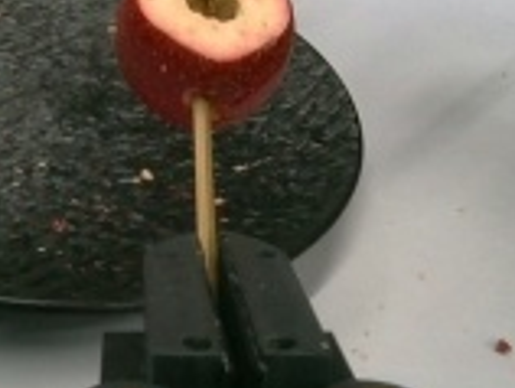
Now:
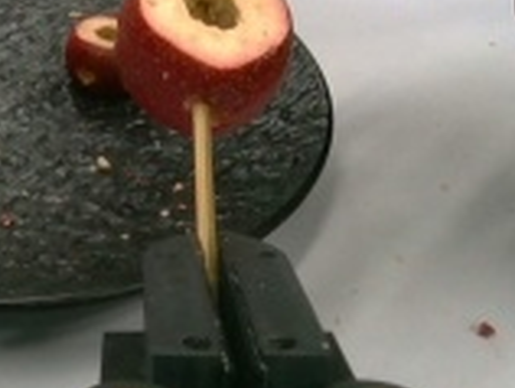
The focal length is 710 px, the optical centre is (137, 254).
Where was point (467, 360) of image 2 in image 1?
[484, 375]
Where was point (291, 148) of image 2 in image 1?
[324, 169]
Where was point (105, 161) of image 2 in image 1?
[148, 173]
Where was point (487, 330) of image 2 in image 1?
[504, 347]
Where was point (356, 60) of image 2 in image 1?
[377, 85]
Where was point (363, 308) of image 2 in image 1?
[388, 323]
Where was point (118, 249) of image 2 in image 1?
hidden
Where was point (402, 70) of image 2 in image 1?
[420, 96]
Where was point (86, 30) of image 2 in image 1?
hidden
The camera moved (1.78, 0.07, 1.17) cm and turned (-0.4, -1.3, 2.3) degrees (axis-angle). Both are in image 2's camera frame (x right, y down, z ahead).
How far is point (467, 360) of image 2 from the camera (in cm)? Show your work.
In image 1: (484, 375)
Lens distortion: small
Corrected for the turn = (484, 375) rotated by (0.4, 1.3, -2.3) degrees = (508, 357)
Shift in x = 508 - 467 = 41 px
Pixels from centre = 508 - 137 = 371 px
Depth = (focal length × move right - pixels from centre × move ahead) / shift = (710 × 1.78 - 371 × 1.17) / 41 = (1263.8 - 434.07) / 41 = 829.73 / 41 = 20.2 cm
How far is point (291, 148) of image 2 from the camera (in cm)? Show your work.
In image 1: (324, 169)
Lens distortion: small
Corrected for the turn = (324, 169) rotated by (0.4, 1.3, -2.3) degrees = (338, 156)
Shift in x = 338 - 291 = 47 px
Pixels from centre = 338 - 137 = 201 px
Depth = (focal length × move right - pixels from centre × move ahead) / shift = (710 × 1.78 - 201 × 1.17) / 47 = (1263.8 - 235.17) / 47 = 1028.63 / 47 = 21.9 cm
